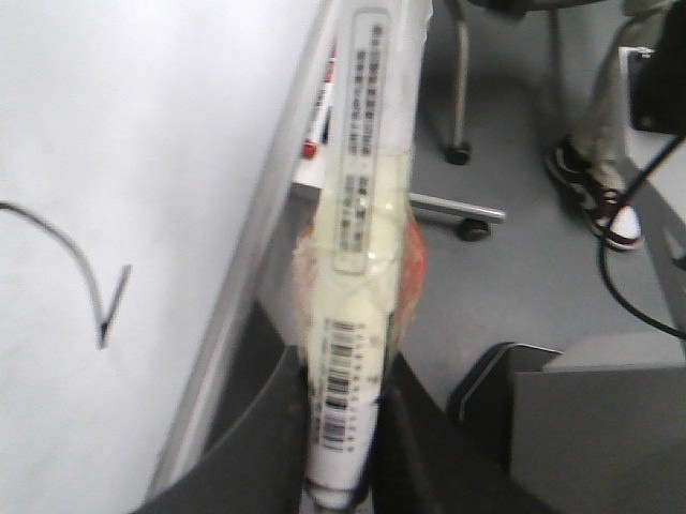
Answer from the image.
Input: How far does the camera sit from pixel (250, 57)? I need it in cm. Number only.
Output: 29.3
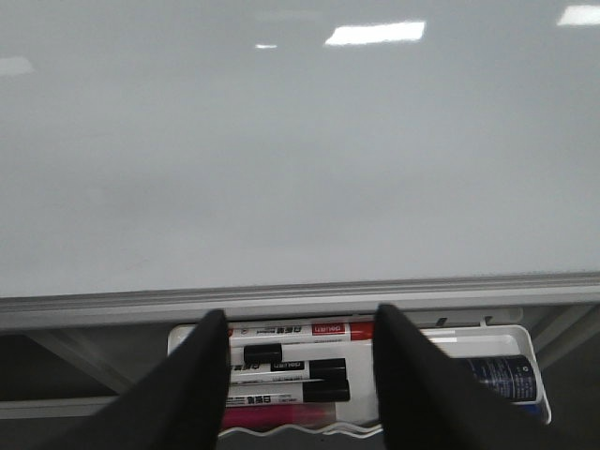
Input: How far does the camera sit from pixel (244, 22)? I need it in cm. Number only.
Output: 20.6
